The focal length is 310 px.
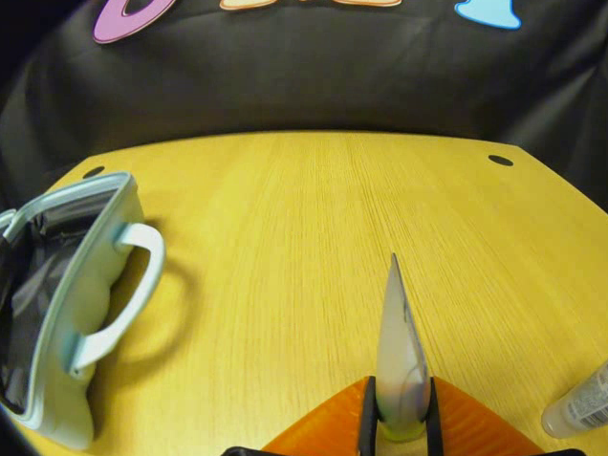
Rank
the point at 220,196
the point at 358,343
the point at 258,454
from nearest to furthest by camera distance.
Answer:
the point at 258,454, the point at 358,343, the point at 220,196

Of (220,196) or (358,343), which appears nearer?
(358,343)

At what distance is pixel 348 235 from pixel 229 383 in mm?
199

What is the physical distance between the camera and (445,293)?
9.42 inches

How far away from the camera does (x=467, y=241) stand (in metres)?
0.299

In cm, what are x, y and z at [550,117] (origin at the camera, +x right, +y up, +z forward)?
(58.6, 35.7, 54.8)

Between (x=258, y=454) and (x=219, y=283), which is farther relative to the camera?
(x=219, y=283)

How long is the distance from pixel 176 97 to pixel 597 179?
1.047 m

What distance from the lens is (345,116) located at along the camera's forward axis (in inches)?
23.57

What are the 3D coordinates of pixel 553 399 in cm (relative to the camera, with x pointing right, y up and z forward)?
(17.3, -14.5, 13.4)

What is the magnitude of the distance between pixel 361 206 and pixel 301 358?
22.5cm

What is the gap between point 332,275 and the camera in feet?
0.873

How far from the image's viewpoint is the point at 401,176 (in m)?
0.434

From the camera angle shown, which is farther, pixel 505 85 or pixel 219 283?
pixel 505 85

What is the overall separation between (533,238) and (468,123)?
0.422m

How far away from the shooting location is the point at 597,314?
188 mm

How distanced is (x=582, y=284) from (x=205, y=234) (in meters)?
0.427

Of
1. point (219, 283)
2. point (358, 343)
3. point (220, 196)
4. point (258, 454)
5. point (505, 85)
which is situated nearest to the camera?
point (258, 454)

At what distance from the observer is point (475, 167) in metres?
0.475

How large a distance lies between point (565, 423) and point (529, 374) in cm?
6.3

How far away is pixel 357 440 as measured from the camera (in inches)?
3.05

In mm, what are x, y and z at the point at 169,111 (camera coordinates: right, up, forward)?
(-308, 278, 568)

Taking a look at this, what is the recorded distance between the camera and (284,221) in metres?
0.340
